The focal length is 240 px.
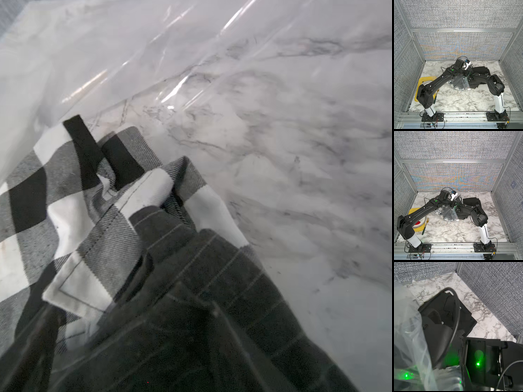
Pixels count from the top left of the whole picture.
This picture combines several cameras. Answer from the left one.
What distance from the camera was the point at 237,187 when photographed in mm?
185

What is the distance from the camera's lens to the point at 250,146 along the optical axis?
19.5 cm

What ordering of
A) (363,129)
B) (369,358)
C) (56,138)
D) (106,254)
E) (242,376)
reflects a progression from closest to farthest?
(242,376) → (106,254) → (369,358) → (56,138) → (363,129)

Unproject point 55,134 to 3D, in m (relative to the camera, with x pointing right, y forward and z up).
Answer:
(-0.112, 0.166, 0.046)

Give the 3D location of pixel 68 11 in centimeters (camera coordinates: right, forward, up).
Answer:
(-22.0, 35.8, 30.2)

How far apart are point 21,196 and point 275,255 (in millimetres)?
180

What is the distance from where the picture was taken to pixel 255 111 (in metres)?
0.21

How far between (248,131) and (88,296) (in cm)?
16.0

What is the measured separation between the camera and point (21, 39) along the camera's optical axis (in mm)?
364

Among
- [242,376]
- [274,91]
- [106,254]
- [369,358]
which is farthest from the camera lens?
[274,91]

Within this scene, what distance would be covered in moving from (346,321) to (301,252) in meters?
0.04

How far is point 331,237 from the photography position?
6.47 inches

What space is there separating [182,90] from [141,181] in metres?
0.13

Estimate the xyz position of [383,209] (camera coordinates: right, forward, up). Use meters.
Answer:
(0.100, 0.166, -0.006)

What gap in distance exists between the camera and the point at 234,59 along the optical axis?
9.12 inches

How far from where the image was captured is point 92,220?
0.498 feet

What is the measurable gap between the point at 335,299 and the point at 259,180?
0.247 ft

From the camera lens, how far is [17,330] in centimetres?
12.2

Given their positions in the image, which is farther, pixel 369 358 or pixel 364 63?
pixel 364 63

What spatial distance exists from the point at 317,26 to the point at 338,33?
0.02 meters

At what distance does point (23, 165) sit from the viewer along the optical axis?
0.16 metres

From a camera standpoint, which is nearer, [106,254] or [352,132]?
[106,254]
